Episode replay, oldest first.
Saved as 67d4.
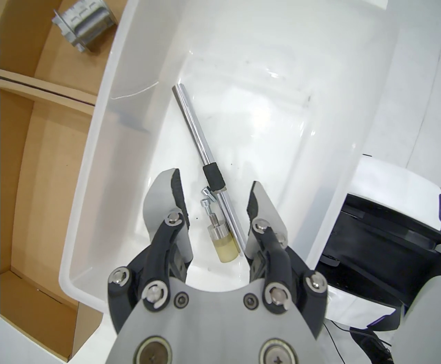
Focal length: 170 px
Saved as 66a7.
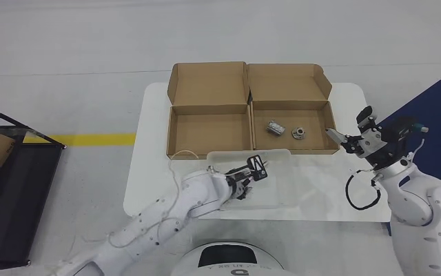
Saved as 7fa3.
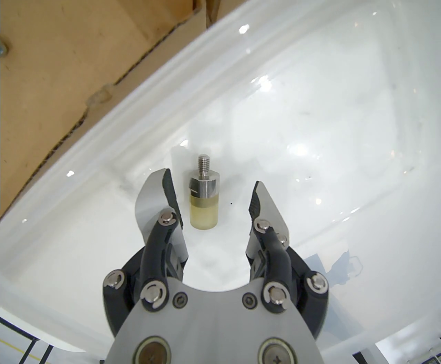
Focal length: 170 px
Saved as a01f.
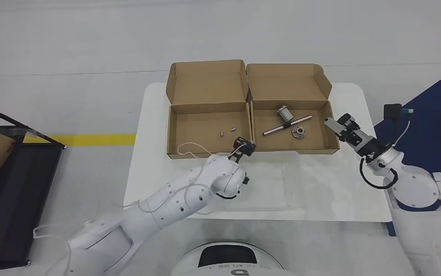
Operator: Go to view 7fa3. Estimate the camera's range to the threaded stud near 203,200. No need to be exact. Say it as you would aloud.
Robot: thirteen centimetres
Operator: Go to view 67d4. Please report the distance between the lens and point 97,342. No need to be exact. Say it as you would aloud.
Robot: twenty-four centimetres
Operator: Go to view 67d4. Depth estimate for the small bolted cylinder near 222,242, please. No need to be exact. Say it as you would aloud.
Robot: twenty centimetres
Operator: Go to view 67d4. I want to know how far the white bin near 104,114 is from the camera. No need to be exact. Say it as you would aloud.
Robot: fourteen centimetres
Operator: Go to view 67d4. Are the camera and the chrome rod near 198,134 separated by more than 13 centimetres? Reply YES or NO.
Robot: YES
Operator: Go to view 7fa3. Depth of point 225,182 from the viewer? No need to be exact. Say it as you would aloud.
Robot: fifteen centimetres
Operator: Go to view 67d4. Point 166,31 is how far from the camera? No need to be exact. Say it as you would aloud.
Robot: seventeen centimetres
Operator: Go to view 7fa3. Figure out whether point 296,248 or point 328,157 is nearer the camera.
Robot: point 328,157
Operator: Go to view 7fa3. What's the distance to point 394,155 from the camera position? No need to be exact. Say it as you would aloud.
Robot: fifteen centimetres
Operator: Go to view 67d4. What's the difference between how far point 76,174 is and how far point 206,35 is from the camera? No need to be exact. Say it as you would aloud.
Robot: three centimetres
